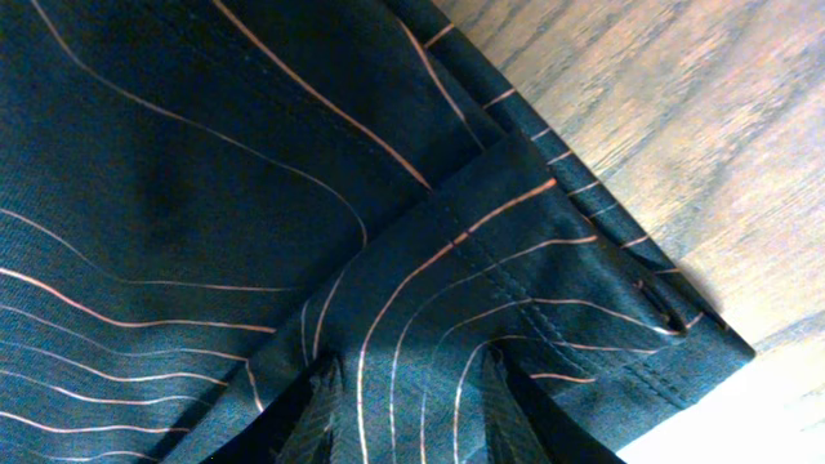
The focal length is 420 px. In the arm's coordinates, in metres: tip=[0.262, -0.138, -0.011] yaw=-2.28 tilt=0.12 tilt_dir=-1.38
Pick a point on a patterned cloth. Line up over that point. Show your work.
Patterned cloth: at (311, 227)
Spot straight below the gripper: (406, 369)
Error right in the image: about -0.020 m
Error up in the image: about 0.036 m
Image right, in the arm's axes = (cos(yaw), sin(yaw)) = (cos(-2.28), sin(-2.28)) = (-0.651, -0.759)
Image up, in the arm's axes = (-sin(yaw), cos(yaw)) = (0.759, -0.651)
Move = error right * image right + error up * image up = -0.020 * (-0.651, -0.759) + 0.036 * (0.759, -0.651) = (0.040, -0.008) m
Target = tip + move = (0.262, -0.138) + (0.040, -0.008) = (0.302, -0.146) m
Length of the move = sqrt(0.040^2 + (-0.008)^2) = 0.041 m
Lined up already (within 0.02 m)? 0.041 >= 0.02, so no
